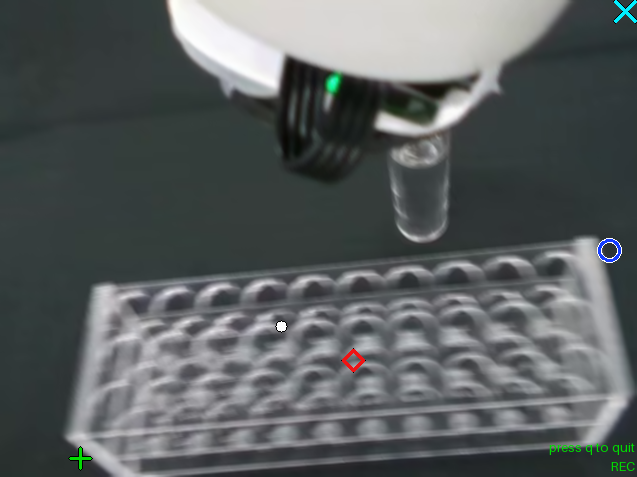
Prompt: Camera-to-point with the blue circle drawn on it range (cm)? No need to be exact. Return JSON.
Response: {"estimate_cm": 44}

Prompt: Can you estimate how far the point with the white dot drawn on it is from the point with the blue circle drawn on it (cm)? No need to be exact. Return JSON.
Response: {"estimate_cm": 20}

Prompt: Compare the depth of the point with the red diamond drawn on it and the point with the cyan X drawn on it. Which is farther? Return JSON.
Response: {"estimate": "point with the cyan X drawn on it"}

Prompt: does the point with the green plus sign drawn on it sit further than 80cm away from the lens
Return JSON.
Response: {"estimate": false}

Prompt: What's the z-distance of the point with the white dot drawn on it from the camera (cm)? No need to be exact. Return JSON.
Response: {"estimate_cm": 43}

